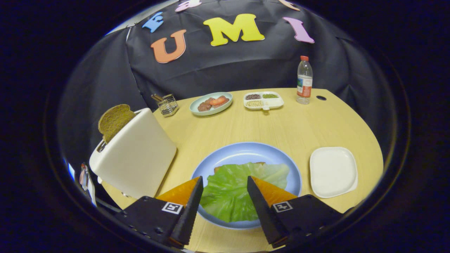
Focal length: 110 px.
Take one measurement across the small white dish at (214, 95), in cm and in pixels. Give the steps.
Physical size ≈ 20.7 cm
Edges: (190, 110), (232, 97)
Size in the image = sqrt((232 - 190)^2 + (110 - 97)^2) = 44 px
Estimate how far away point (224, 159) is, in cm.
24.2
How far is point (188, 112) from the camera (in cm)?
52.4
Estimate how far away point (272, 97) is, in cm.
45.5
